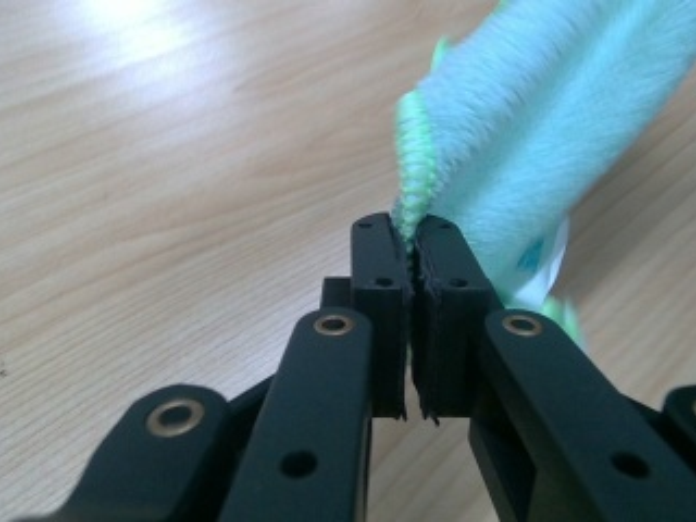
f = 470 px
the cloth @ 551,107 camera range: 15.0 centimeters
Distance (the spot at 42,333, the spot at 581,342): 20.7 centimeters
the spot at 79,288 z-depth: 18.7 centimeters
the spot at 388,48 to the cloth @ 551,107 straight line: 15.2 centimeters
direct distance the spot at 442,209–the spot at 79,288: 14.4 centimeters
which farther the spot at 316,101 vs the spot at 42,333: the spot at 316,101
